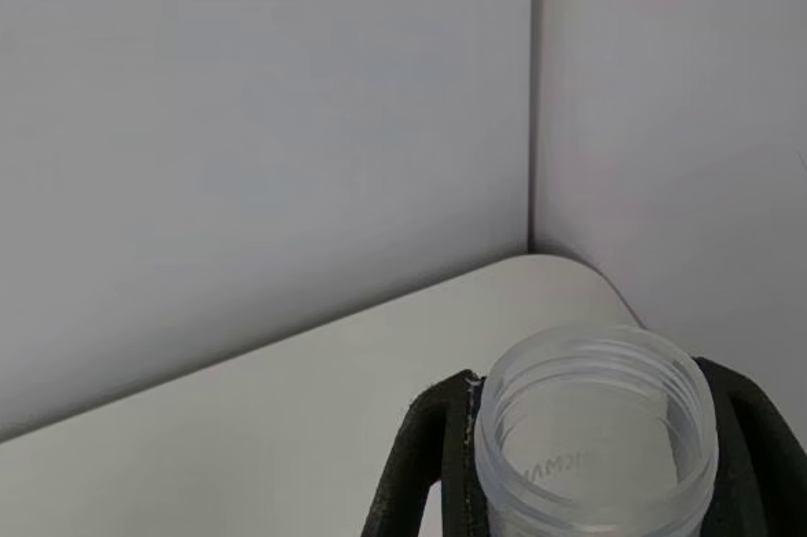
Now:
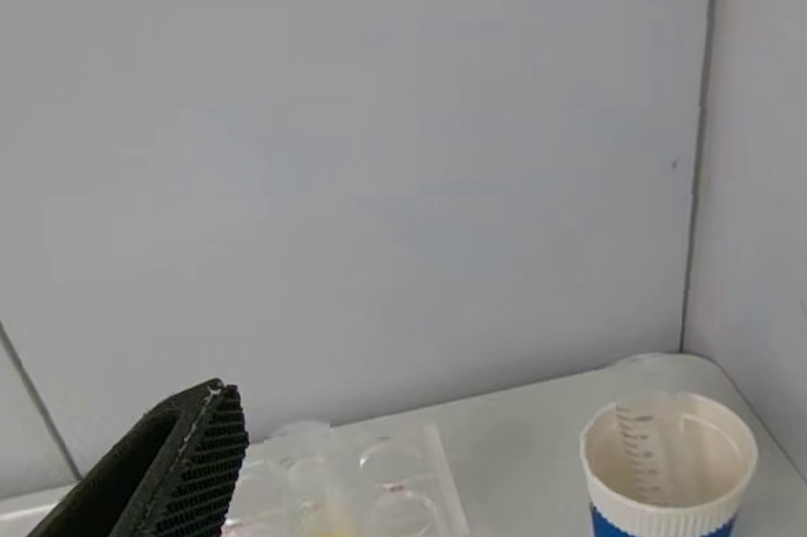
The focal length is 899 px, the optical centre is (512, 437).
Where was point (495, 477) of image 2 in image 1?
out of view
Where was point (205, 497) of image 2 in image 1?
on the gripper
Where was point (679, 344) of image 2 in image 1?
[528, 234]
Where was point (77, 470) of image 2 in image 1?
out of view
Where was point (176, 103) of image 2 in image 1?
out of view
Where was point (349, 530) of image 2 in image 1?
out of view
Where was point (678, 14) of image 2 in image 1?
out of view
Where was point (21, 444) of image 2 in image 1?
out of view
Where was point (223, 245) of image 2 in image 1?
out of view
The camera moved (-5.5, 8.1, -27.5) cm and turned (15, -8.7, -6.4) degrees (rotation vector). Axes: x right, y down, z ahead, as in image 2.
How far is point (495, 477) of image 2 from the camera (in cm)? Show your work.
Same point in image 1: out of view, so can't triangulate
Depth: about 51.5 cm
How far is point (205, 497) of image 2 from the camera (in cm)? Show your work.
Same point in image 1: it moves with the camera, so can't triangulate
Depth: about 11.1 cm
